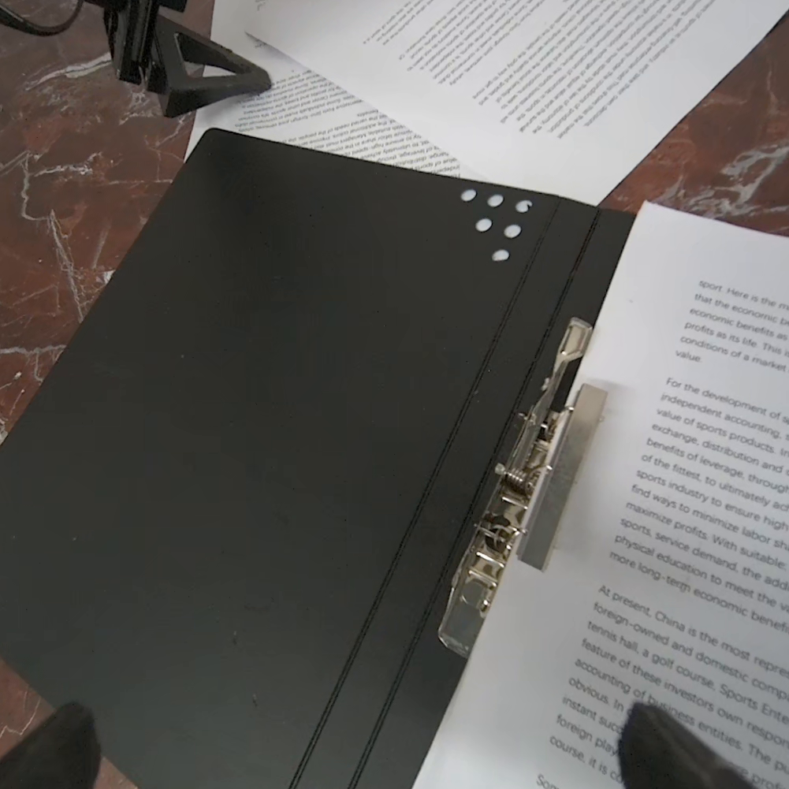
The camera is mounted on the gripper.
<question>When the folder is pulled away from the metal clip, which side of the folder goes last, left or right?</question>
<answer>Right.</answer>
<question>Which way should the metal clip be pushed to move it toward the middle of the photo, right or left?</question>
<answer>Left.</answer>
